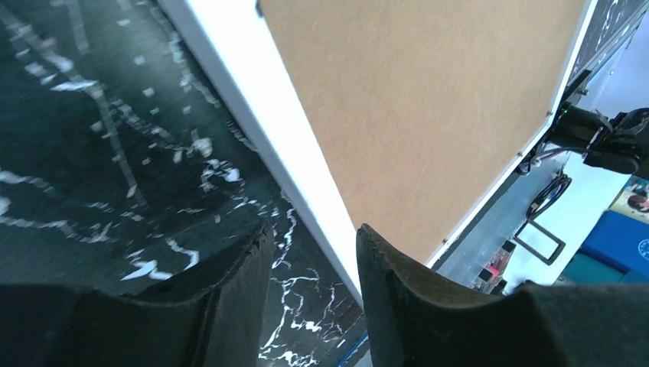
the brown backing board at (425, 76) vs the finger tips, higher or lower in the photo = higher
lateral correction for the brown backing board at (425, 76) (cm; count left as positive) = -7.0
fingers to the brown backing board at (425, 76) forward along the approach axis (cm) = 10.6
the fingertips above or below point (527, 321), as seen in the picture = above
